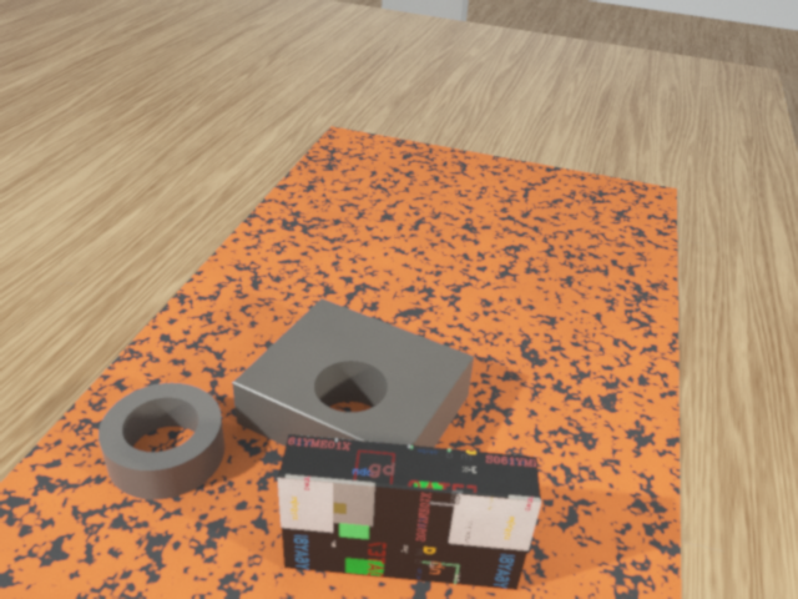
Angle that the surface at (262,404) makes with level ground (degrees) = 90
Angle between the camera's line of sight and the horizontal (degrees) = 37
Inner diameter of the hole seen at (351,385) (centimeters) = 3.3
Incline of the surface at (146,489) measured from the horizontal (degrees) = 90
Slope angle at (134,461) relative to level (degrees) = 0
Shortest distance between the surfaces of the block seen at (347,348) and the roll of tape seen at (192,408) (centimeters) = 0.8
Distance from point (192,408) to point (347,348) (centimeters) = 7.6
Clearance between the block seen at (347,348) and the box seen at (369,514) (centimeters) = 1.7
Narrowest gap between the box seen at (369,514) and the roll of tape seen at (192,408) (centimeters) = 4.5
